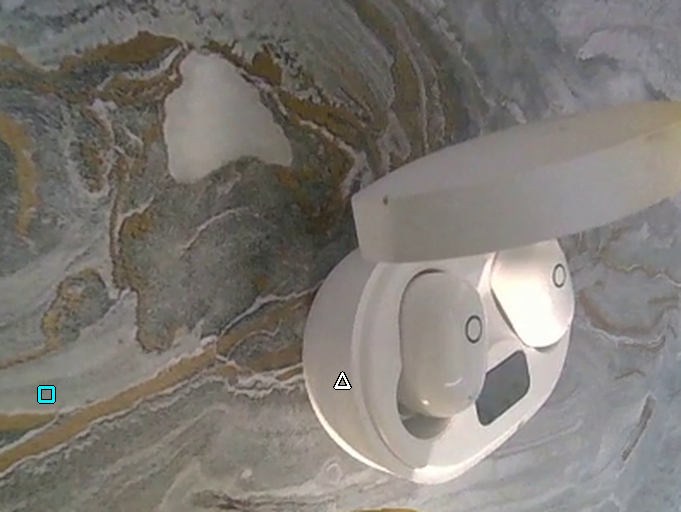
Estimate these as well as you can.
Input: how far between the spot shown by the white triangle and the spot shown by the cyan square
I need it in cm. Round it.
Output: 4 centimetres.
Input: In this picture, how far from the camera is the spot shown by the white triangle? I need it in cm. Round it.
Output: 9 centimetres.
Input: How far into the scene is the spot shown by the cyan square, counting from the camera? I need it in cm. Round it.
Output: 8 centimetres.
